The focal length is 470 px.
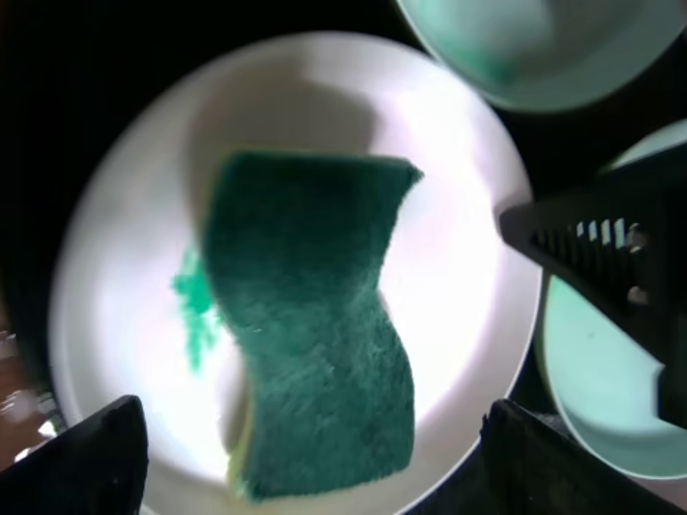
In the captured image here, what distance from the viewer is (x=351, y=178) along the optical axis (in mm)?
140

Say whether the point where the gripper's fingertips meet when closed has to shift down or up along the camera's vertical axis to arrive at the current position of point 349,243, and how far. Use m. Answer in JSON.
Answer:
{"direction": "up", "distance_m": 0.038}

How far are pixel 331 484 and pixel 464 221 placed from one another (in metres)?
0.114

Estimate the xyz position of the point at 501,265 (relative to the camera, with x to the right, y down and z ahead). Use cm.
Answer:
(6.8, 0.3, 20.7)

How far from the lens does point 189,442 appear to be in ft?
0.535

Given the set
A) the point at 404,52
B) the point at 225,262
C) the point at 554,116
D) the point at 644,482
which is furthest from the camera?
the point at 644,482

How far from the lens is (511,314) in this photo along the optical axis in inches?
8.25

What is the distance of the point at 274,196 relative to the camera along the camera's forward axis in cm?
13.2

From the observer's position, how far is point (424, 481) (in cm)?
19.8

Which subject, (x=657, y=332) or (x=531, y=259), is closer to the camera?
(x=657, y=332)

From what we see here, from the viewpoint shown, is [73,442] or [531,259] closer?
[73,442]

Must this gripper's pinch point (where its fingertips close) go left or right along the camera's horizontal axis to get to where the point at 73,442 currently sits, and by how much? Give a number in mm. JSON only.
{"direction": "left", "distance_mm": 35}

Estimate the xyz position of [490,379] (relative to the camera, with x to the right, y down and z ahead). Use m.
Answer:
(0.065, 0.055, 0.212)

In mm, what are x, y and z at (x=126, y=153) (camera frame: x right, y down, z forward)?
(-64, -31, 133)

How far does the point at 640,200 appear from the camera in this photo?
0.138m

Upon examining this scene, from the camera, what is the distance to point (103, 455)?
7.6cm

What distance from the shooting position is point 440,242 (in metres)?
0.195

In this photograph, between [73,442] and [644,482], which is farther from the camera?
[644,482]

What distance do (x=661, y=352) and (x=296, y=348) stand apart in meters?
0.110

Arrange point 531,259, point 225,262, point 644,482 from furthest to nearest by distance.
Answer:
point 644,482 → point 531,259 → point 225,262

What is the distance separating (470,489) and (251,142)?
19.9 cm

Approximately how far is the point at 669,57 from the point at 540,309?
0.146 meters

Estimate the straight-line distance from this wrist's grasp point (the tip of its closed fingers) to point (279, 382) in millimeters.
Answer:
54

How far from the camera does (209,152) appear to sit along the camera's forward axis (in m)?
0.148

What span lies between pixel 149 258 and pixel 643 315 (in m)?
0.157

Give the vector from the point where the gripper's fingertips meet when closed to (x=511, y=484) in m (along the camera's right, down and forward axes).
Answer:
(0.037, 0.008, -0.009)

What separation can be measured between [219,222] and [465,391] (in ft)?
0.461
